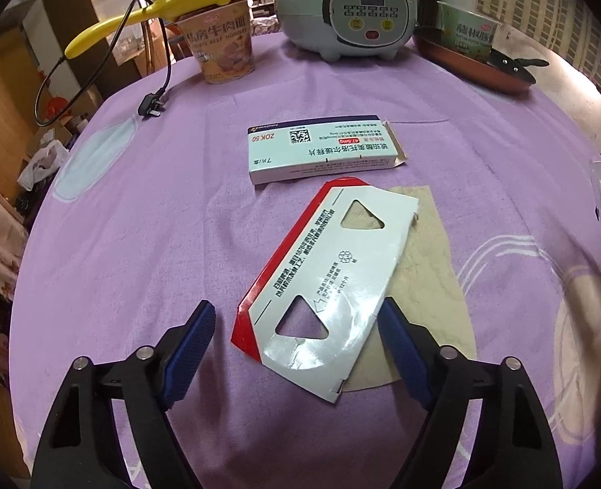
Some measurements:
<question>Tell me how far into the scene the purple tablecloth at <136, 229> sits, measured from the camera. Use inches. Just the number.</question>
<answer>6.5</answer>
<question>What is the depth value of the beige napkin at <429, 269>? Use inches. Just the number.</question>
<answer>4.9</answer>
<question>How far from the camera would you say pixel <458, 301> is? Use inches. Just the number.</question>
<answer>4.5</answer>
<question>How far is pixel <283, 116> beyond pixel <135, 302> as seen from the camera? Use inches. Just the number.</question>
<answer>3.1</answer>
